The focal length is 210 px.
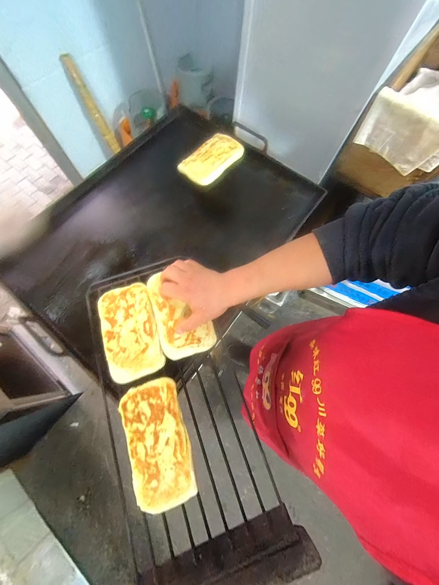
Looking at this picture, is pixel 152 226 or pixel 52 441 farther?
pixel 52 441

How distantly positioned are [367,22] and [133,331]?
927mm

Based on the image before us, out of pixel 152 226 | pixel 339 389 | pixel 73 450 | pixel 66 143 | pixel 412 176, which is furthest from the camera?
pixel 73 450

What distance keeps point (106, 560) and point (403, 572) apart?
1418mm

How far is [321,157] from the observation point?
1.083 metres

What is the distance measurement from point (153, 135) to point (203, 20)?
105.7 centimetres

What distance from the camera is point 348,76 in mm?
707

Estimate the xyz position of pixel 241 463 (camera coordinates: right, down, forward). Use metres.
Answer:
(0.118, 0.908, 1.127)

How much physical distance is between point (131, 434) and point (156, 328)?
6.74 inches

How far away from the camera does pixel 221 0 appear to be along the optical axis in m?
0.925

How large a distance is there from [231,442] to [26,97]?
1810 mm

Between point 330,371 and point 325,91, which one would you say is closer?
point 330,371

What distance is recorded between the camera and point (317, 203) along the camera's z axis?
1.721 ft

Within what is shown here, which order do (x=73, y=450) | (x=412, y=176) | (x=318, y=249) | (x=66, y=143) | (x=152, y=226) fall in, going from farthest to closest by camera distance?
(x=73, y=450)
(x=66, y=143)
(x=412, y=176)
(x=152, y=226)
(x=318, y=249)

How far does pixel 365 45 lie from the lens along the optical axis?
0.600m

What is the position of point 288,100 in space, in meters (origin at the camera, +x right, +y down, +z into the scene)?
(0.267, -0.743, 0.820)

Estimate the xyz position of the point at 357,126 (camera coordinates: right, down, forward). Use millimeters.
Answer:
(381, -461, 588)

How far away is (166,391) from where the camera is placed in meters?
0.359

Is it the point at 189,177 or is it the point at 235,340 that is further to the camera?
the point at 235,340

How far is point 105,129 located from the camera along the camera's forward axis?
1.038 m

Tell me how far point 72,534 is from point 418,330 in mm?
1587

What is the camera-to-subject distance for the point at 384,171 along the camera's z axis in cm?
63.6

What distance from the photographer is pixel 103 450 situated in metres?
1.154
